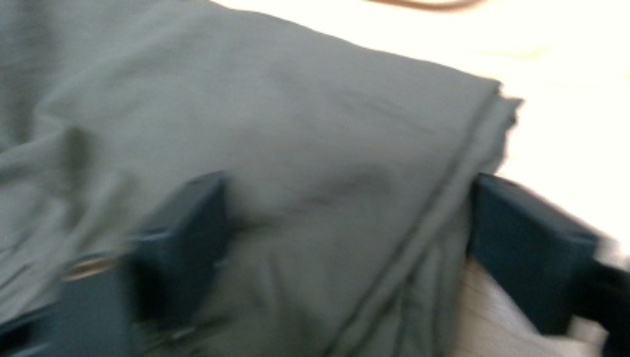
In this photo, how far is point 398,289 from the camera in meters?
0.08

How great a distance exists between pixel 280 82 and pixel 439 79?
2.09 inches

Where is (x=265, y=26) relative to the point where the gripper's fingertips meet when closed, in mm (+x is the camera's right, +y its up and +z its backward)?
(-29, 71, -19)

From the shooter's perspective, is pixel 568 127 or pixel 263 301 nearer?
pixel 263 301

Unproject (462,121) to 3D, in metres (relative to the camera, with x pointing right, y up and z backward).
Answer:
(0.046, 0.018, -0.098)

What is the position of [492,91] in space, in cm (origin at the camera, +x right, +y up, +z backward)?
(5.8, 2.8, -10.3)

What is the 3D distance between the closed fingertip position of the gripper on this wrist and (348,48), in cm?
5.7

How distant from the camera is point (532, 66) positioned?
0.14 meters

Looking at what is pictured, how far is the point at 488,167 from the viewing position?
0.310ft

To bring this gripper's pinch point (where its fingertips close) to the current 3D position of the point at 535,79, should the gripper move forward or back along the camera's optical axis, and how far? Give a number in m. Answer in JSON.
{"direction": "forward", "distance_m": 0.019}

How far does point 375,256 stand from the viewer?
0.275 ft

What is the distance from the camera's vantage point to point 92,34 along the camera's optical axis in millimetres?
137

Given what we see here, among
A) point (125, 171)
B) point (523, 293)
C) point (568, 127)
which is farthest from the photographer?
point (568, 127)

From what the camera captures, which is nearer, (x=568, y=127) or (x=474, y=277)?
(x=474, y=277)

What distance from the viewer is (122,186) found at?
9.7 cm

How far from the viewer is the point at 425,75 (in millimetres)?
108

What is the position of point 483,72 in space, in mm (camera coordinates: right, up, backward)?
(72, 45, -136)

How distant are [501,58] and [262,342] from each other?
0.14 m

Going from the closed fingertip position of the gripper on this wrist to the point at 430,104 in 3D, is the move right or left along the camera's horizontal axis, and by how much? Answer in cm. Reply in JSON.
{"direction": "right", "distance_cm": 2.8}

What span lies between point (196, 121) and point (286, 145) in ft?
0.10

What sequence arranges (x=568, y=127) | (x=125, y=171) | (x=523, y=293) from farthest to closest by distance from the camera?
(x=568, y=127), (x=125, y=171), (x=523, y=293)

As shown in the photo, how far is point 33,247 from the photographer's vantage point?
9.2 centimetres

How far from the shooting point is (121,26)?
0.474ft

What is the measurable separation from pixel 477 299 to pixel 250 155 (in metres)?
0.07

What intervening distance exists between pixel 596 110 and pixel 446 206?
0.09m

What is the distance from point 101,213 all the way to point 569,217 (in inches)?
4.68
